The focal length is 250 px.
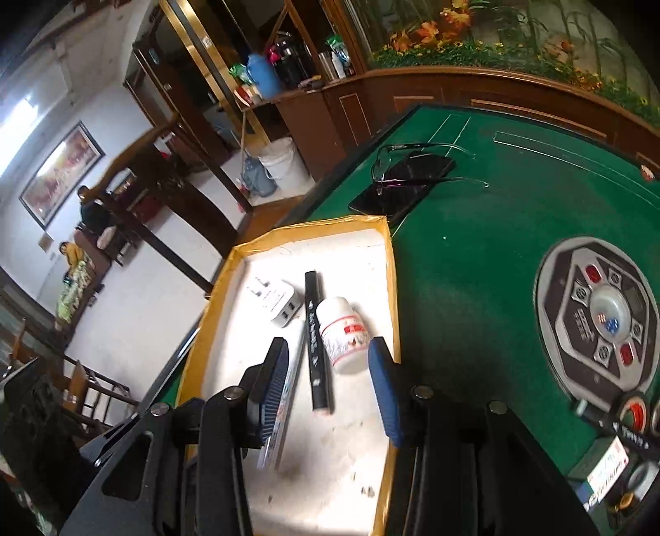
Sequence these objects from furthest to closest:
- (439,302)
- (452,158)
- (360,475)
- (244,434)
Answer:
(452,158)
(439,302)
(360,475)
(244,434)

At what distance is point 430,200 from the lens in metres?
0.28

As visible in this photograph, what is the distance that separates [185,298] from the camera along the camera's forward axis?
1.72 meters

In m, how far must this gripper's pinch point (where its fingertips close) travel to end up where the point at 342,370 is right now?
0.06

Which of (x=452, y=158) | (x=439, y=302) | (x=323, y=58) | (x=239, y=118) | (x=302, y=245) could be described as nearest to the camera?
(x=439, y=302)

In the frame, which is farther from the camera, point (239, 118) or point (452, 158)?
point (239, 118)

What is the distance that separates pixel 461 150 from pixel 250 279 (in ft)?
1.19

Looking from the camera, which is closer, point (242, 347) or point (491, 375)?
point (491, 375)

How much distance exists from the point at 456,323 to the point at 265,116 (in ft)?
6.66

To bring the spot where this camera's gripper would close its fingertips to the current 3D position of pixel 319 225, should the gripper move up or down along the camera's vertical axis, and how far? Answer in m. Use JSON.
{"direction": "up", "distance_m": 0.089}

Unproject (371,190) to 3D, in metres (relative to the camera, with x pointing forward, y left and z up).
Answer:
(0.319, -0.057, 0.115)

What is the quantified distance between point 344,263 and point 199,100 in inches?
156.33

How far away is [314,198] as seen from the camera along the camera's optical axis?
358mm

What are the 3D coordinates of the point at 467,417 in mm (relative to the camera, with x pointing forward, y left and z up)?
(65, -46, -46)

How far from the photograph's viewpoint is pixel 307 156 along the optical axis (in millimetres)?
1613

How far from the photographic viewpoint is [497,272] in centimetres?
20.1

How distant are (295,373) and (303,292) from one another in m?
0.08

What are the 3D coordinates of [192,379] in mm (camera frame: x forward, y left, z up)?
(209, 134, -101)

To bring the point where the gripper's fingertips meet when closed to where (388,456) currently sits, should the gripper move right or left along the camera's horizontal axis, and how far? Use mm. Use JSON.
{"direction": "right", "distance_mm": 33}

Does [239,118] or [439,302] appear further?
[239,118]

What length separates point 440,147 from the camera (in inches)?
13.42

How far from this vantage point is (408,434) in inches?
2.45

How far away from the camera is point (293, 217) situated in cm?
34.9

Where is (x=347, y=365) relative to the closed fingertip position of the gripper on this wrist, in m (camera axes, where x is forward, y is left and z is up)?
(0.050, -0.013, -0.028)

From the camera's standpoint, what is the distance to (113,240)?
102.10 inches

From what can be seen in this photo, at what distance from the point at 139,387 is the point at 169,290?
34.07 inches

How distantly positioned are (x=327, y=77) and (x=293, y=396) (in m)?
1.50
